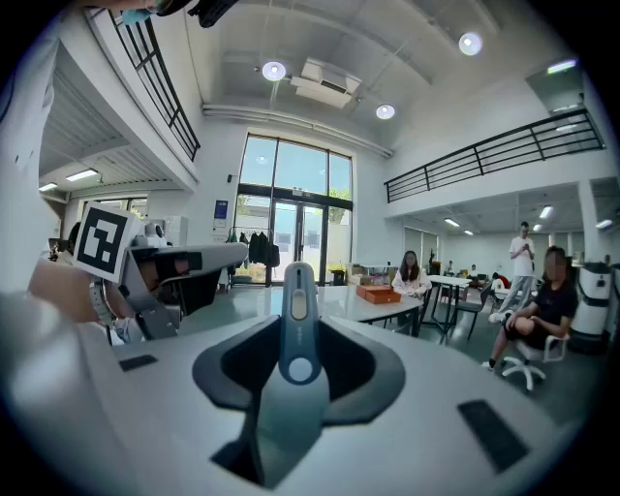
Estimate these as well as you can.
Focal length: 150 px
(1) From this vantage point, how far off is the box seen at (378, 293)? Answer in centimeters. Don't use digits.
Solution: ninety-six centimetres
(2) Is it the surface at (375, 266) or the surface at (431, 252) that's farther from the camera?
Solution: the surface at (431, 252)
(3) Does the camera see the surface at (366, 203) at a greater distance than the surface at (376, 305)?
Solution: yes
